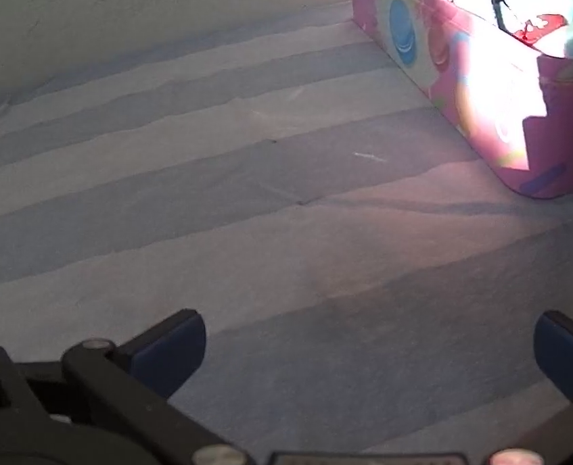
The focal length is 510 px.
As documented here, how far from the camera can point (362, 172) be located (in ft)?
0.82

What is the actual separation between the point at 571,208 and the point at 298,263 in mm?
129

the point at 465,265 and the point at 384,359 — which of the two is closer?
the point at 384,359

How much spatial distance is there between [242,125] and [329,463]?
0.852 ft

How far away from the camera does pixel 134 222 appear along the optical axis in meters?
0.25

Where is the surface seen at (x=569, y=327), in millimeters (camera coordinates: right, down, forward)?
(65, 23, 103)

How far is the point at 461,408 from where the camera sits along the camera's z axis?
152 mm

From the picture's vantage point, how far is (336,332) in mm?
184

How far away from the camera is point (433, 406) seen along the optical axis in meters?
0.15

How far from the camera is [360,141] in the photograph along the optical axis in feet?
0.89

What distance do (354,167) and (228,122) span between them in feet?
0.32

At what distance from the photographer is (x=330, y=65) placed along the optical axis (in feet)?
1.16

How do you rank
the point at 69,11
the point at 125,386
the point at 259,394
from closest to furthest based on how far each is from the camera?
the point at 125,386, the point at 259,394, the point at 69,11

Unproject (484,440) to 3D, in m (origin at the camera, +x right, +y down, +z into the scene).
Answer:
(0.061, 0.068, 0.143)

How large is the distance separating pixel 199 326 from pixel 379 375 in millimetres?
72

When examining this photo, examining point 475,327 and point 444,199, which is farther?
point 444,199

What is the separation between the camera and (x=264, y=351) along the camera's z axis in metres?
0.18

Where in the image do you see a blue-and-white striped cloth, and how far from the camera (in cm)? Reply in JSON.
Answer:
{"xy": [143, 182], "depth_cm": 27.7}
